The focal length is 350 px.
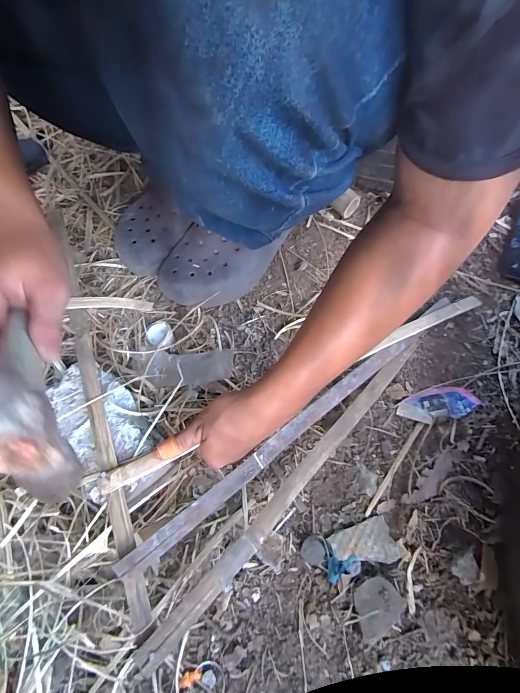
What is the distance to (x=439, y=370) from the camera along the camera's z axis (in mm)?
455

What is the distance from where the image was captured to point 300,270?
0.529m

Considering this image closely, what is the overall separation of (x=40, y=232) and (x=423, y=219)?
10.76 inches

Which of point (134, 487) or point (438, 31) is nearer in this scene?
point (438, 31)

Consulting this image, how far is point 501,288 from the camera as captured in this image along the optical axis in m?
0.511

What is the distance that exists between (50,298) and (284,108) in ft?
0.643

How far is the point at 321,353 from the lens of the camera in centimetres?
28.1

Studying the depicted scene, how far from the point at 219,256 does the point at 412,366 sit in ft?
0.985

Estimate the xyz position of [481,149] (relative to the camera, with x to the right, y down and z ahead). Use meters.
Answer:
(0.113, -0.101, 0.178)

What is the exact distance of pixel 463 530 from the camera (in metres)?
0.375

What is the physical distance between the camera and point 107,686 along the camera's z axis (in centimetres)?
32.1

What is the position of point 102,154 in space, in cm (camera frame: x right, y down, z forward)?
(-26.9, -32.8, 59.5)

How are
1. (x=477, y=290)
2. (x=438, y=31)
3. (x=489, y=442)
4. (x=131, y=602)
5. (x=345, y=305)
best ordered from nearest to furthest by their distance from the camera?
(x=438, y=31) → (x=345, y=305) → (x=131, y=602) → (x=489, y=442) → (x=477, y=290)

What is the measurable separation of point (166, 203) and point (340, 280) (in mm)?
326

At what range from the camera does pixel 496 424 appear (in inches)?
16.80

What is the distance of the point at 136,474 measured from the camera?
0.336 metres

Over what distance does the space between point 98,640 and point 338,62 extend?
478mm

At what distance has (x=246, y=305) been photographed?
1.673 feet

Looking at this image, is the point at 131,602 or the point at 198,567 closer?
the point at 131,602

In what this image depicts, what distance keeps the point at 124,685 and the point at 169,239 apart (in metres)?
0.498

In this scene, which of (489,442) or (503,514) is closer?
(503,514)

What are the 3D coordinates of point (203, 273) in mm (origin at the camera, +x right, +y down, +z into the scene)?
(-77, -100, 477)

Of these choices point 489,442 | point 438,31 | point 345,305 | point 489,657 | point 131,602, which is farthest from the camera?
point 489,442
